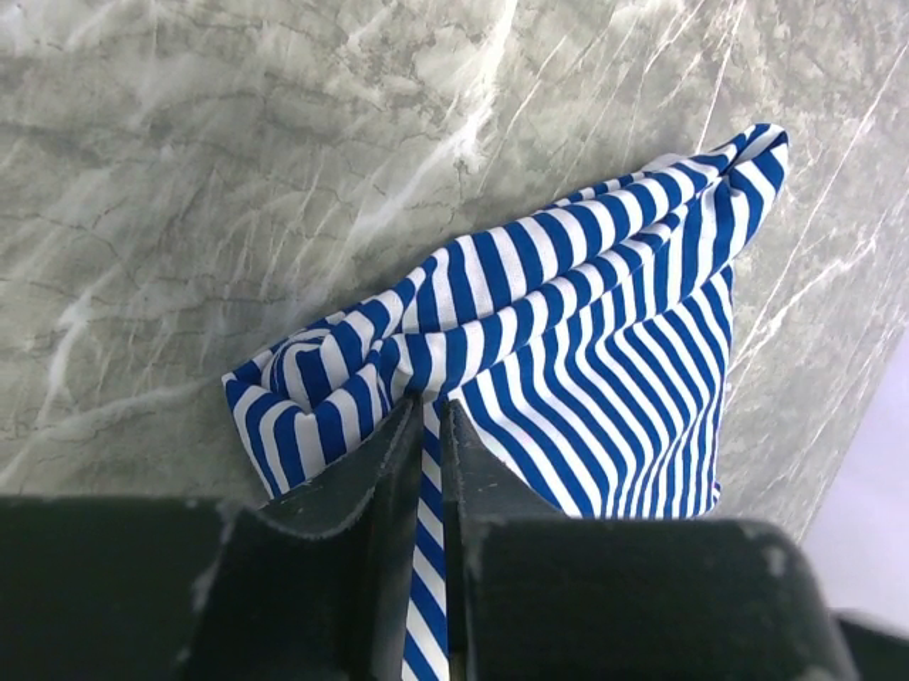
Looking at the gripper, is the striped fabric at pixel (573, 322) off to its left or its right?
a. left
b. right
b.
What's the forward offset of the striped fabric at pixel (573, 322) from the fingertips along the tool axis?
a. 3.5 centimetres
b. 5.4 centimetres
a.
